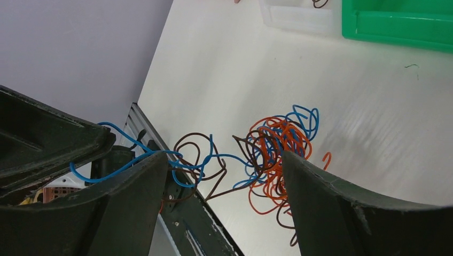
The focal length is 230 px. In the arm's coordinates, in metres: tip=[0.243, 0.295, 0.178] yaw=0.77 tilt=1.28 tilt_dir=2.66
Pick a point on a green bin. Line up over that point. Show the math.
Green bin: pixel (403, 22)
Spot straight below the gripper: (331, 168)
Gap right in the image ~ 0.093 m
Gap up in the image ~ 0.115 m
Image right, in the arm's axes = (cos(yaw), sin(yaw)) = (cos(0.77), sin(0.77)) = (0.718, 0.696)
Image up, in the arm's axes = (-sin(yaw), cos(yaw)) = (-0.696, 0.718)
Move = gap right * image right + gap up * image up = 0.093 * (0.718, 0.696) + 0.115 * (-0.696, 0.718) = (-0.013, 0.147) m
New position = tip + move = (0.243, 0.295) + (-0.013, 0.147) = (0.230, 0.442) m
Length of the move = sqrt((-0.013)**2 + 0.147**2) = 0.148 m
Lined up before the move (within 0.02 m)? 0.148 >= 0.02, so no
